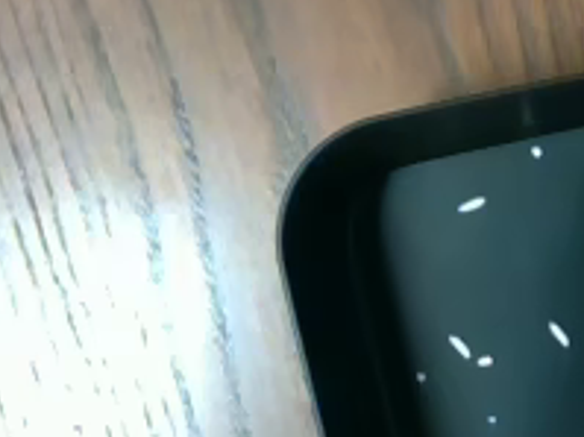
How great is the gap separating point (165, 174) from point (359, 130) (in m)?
0.069

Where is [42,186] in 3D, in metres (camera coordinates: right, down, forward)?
(-0.058, -0.008, 0.255)

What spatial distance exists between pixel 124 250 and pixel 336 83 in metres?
0.066

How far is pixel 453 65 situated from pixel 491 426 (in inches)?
3.57

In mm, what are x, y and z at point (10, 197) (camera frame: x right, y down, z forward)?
(-66, -5, 256)

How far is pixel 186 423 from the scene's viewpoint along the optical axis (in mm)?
252

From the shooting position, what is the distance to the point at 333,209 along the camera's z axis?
0.223 metres

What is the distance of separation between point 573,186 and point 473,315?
0.041 metres

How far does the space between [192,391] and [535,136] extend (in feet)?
0.350

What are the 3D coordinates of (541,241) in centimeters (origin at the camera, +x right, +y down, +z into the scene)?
(6.1, 0.6, 23.0)

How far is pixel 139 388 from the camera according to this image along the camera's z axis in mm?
254

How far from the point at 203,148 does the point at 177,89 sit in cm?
1.6

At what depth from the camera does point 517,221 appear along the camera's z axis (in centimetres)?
23.1

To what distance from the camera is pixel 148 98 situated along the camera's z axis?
249 millimetres

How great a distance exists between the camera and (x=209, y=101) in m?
0.247

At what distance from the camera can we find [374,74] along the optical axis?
23.9cm

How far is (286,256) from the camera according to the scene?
201mm

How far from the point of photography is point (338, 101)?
0.792 feet
